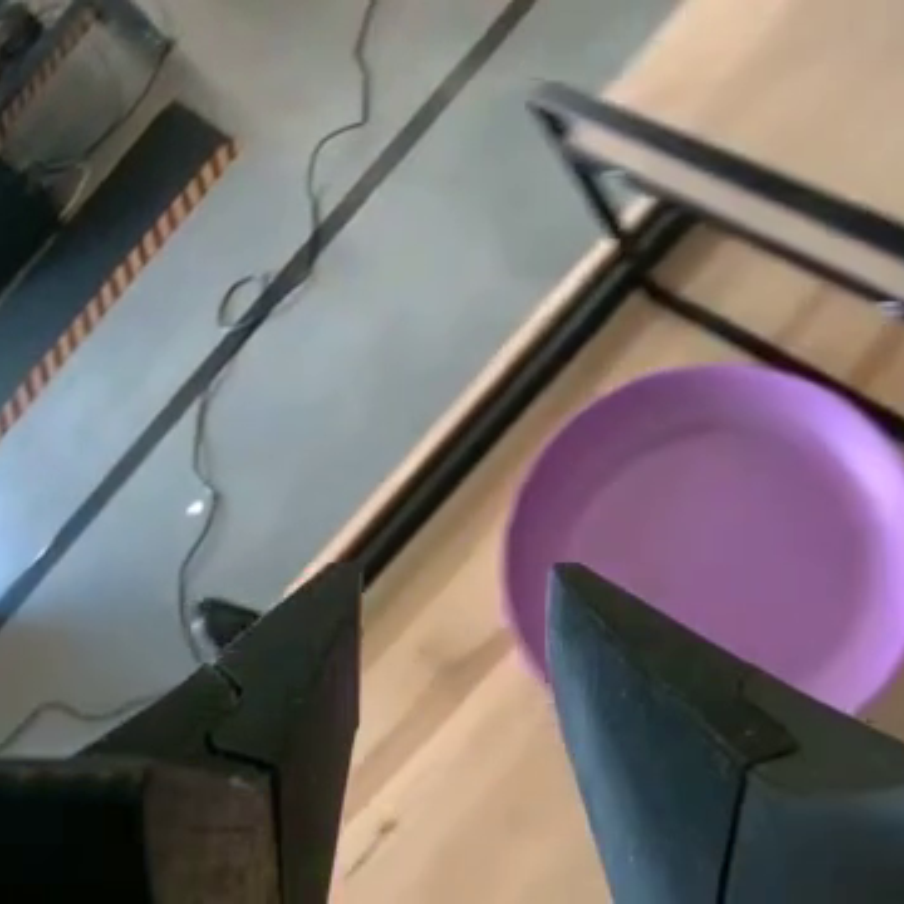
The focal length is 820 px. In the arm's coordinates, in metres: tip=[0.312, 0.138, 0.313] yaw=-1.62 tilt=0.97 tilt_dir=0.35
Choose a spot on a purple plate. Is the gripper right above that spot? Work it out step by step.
Purple plate: pixel (721, 485)
Spot straight below the gripper: (783, 813)
Error right in the image ~ 0.005 m (measured parallel to the ground, though from here the point appears left of the landing spot)
Error up in the image ~ 0.155 m
Image right, in the arm's axes = (cos(yaw), sin(yaw)) = (cos(-1.62), sin(-1.62)) = (-0.049, -0.999)
Image up, in the arm's axes = (-sin(yaw), cos(yaw)) = (0.999, -0.049)
Move = error right * image right + error up * image up = 0.005 * (-0.049, -0.999) + 0.155 * (0.999, -0.049) = (0.155, -0.013) m
Goal = tip + move = (0.312, 0.138) + (0.155, -0.013) = (0.467, 0.125) m
Distance to move = sqrt(0.155**2 + (-0.013)**2) = 0.156 m
Lined up (within 0.02 m)? 0.156 >= 0.02, so no
